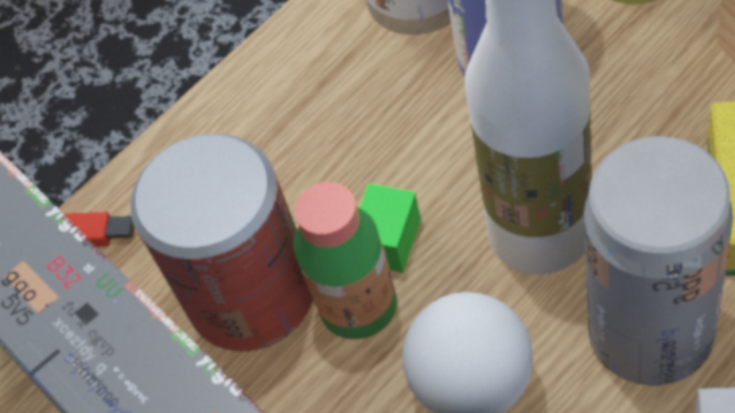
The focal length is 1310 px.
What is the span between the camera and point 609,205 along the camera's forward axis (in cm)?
57.8

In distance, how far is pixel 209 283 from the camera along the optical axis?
0.658 meters

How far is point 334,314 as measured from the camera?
2.290 feet

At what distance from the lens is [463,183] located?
76.5cm

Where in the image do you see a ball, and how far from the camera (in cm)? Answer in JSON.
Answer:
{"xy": [467, 358], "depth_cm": 63.4}

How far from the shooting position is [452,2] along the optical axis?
746 mm

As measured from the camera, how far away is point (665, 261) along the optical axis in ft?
1.867

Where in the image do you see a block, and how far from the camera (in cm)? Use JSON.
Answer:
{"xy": [393, 221], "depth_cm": 72.3}

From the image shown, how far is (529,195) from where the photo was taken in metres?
0.657
